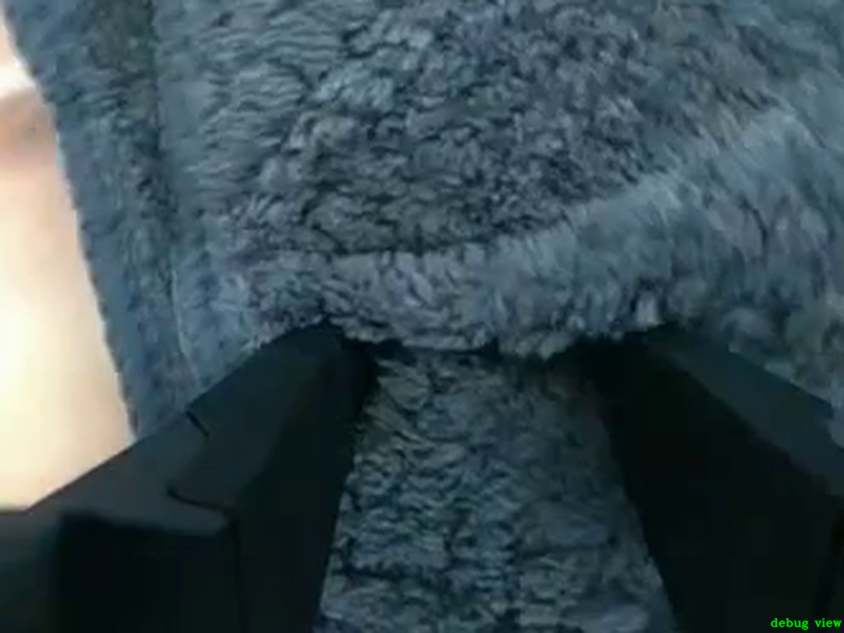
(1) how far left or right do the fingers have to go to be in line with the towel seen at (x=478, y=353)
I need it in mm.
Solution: About 2 millimeters to the left, I think.
